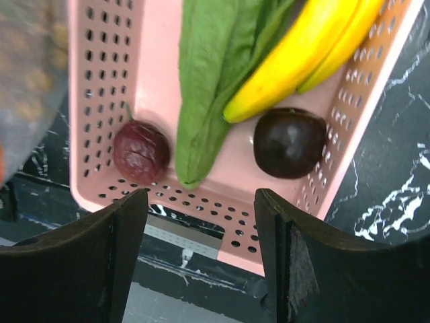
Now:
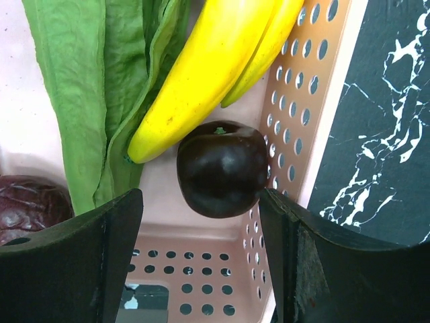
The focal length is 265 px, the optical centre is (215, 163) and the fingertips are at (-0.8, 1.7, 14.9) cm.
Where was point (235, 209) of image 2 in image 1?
[292, 173]
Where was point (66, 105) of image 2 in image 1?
[193, 73]
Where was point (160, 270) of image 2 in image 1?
[221, 216]
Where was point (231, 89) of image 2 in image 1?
[307, 78]
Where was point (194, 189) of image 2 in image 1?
[263, 151]
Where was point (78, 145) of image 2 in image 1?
[192, 101]
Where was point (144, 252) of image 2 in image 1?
[212, 202]
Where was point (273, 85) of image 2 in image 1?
[342, 84]
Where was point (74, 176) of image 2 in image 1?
[183, 124]
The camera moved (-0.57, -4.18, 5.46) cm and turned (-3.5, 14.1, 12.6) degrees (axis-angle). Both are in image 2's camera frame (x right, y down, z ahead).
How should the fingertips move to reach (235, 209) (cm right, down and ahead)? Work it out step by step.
Match in image 1: (292, 173)
Lens distortion: small
With the camera's turn undone = (292, 173) rotated by (3.5, -14.1, -12.6) degrees = (224, 147)
Parallax in y = 147 - 209 = -62 px
Pixels from centre = 147 - 163 = -16 px
Depth = (focal length * move down - pixels from centre * move ahead) / parallax = (265 * (-4.18) - (-16) * 5.46) / (-62) = (-1107.7 - (-87.36)) / (-62) = -1020.34 / (-62) = 16.5 cm
Right of the camera = (x - centre x) * depth / focal length = (235 - 215) * 16.5 / 265 = 1.2 cm
Down from the camera = (y - centre y) * depth / focal length = (209 - 163) * 16.5 / 265 = 2.9 cm
From the fingertips = (right, down, depth) - fingertips = (1.2, 2.9, 16.5) - (-0.8, 1.7, 14.9) = (2.0, 1.2, 1.6) cm
Between the fingers? no
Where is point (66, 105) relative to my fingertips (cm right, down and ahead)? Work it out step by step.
Match in image 1: (193, 73)
Lens distortion: small
With the camera's turn undone = (193, 73) rotated by (3.5, -14.1, -12.6) degrees = (100, 63)
Parallax in y = 63 - 105 = -42 px
Pixels from centre = 63 - 163 = -100 px
Depth = (focal length * move down - pixels from centre * move ahead) / parallax = (265 * (-4.18) - (-100) * 5.46) / (-42) = (-1107.7 - (-546)) / (-42) = -561.7 / (-42) = 13.4 cm
Right of the camera = (x - centre x) * depth / focal length = (66 - 215) * 13.4 / 265 = -7.5 cm
Down from the camera = (y - centre y) * depth / focal length = (105 - 163) * 13.4 / 265 = -2.9 cm
From the fingertips = (right, down, depth) - fingertips = (-7.5, -2.9, 13.4) - (-0.8, 1.7, 14.9) = (-6.7, -4.6, -1.5) cm
Between the fingers? no
